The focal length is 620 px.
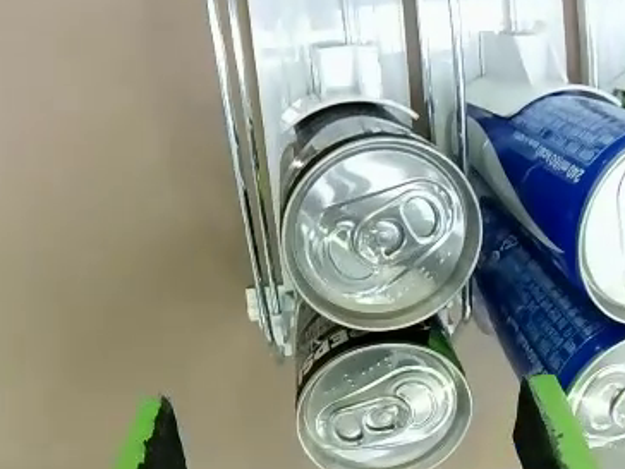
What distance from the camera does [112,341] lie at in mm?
303

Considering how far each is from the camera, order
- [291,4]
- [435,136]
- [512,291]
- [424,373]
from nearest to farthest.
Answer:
[424,373] → [512,291] → [291,4] → [435,136]

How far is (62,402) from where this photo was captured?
0.315m

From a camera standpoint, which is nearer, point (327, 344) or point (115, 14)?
point (327, 344)

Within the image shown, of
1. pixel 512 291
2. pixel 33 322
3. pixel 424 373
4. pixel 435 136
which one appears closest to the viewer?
pixel 424 373

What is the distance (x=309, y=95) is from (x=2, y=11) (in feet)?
0.480

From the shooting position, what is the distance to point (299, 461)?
1.090 ft

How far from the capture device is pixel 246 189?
27.8 cm

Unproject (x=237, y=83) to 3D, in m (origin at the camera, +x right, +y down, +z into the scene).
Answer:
(-0.032, -0.065, 0.262)

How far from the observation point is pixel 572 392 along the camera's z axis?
0.505 ft

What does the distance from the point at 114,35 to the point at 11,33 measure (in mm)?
51

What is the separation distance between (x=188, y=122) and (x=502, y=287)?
150mm

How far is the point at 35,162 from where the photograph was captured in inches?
10.64

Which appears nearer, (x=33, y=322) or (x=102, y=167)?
(x=102, y=167)

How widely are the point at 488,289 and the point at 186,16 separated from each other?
0.167m

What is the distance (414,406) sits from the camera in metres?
0.173

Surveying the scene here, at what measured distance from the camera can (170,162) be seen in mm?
273

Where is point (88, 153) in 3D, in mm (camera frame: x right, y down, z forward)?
(-102, -37, 270)

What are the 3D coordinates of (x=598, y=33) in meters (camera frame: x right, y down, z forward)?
(0.130, -0.091, 0.251)

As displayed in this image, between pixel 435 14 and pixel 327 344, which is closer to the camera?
pixel 327 344

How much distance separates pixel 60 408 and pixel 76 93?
172 millimetres

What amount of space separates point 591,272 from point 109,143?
8.26 inches

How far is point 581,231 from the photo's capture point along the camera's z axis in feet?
0.460
